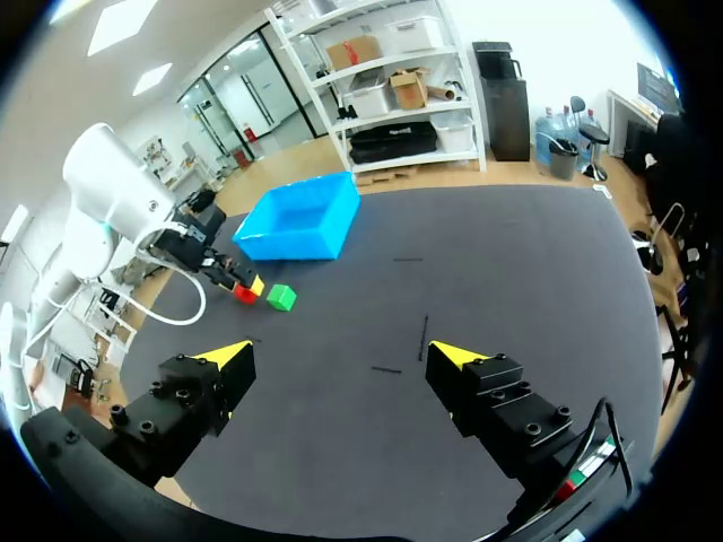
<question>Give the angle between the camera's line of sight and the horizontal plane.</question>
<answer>Roughly 47 degrees</answer>
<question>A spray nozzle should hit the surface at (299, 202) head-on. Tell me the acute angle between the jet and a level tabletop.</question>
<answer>Roughly 6 degrees</answer>
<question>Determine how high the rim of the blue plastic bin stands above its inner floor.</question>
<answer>Roughly 2.8 inches</answer>
